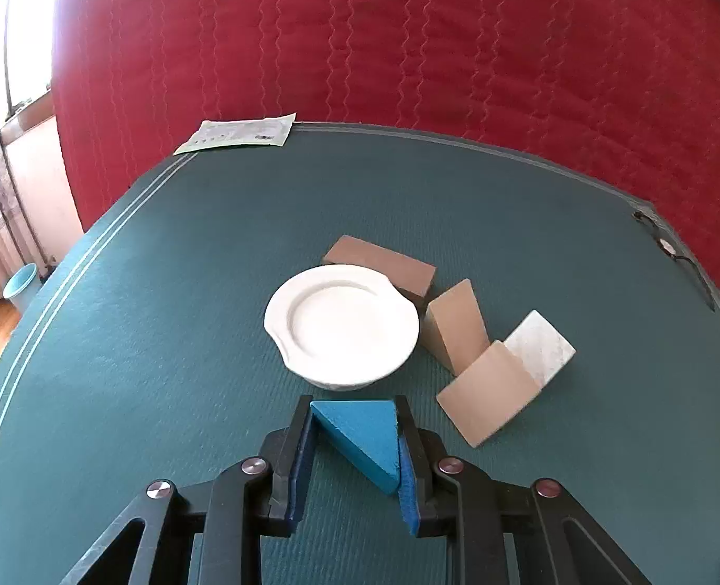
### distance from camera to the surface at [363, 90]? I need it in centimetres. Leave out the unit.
39.1

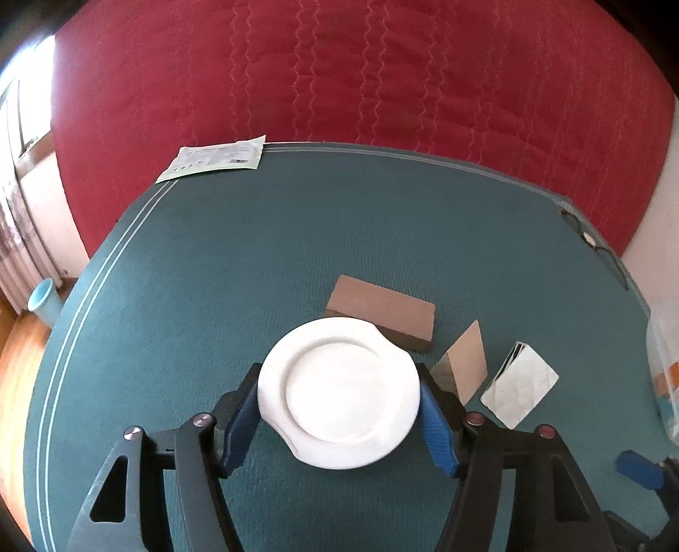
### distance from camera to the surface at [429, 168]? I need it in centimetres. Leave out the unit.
32.0

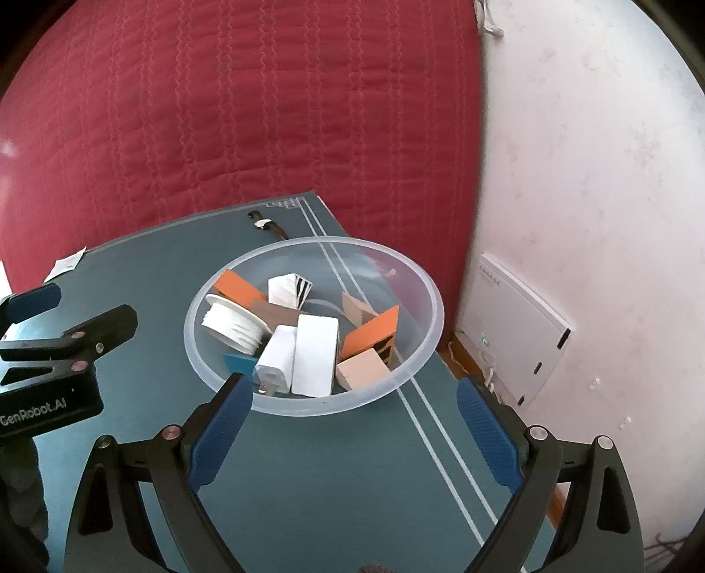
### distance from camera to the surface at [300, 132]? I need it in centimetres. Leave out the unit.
52.4

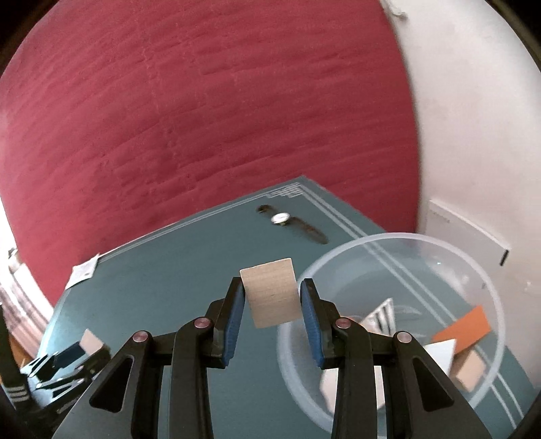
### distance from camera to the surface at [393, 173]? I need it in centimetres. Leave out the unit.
60.2

